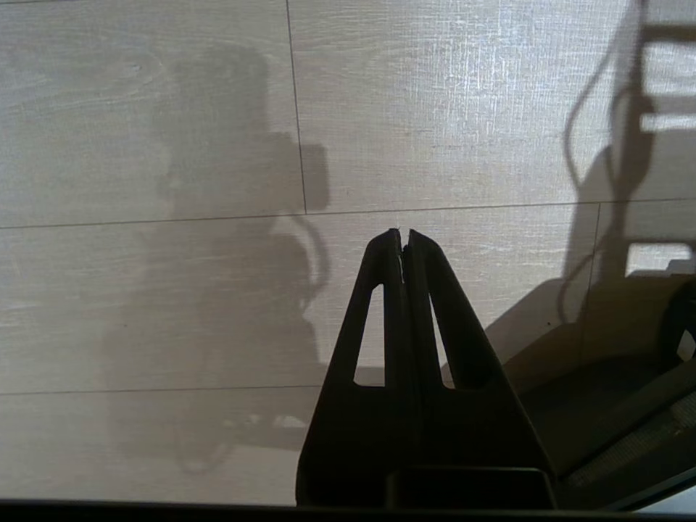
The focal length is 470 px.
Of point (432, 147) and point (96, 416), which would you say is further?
point (96, 416)

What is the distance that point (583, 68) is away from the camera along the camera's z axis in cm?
40.5

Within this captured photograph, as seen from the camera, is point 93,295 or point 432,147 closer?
point 432,147

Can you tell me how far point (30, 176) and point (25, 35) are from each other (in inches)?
4.99

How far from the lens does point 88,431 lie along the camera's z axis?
57.2 cm

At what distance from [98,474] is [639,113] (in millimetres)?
725

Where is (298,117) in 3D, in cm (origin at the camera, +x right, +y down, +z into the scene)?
(-4.5, -13.1, 43.2)

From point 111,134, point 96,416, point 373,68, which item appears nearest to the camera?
point 373,68

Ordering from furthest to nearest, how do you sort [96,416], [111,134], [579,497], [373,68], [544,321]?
[96,416]
[544,321]
[111,134]
[373,68]
[579,497]

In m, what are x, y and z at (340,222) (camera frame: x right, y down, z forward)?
(-0.007, -0.038, 0.464)

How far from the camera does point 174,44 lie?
0.415 metres

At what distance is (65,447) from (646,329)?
68.9 cm

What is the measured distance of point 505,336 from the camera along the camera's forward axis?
1.638 feet

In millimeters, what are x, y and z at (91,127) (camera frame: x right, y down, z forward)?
(-238, -125, 444)

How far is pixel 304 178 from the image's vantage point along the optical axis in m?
0.451

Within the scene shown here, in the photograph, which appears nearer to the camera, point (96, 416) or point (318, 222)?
point (318, 222)

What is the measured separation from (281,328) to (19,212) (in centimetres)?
28.7

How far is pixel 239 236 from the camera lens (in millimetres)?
474

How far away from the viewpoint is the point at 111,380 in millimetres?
544

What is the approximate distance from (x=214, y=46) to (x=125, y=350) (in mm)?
336

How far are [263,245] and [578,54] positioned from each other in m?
0.335

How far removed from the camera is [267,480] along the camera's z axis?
584 mm

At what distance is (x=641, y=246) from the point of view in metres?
0.459
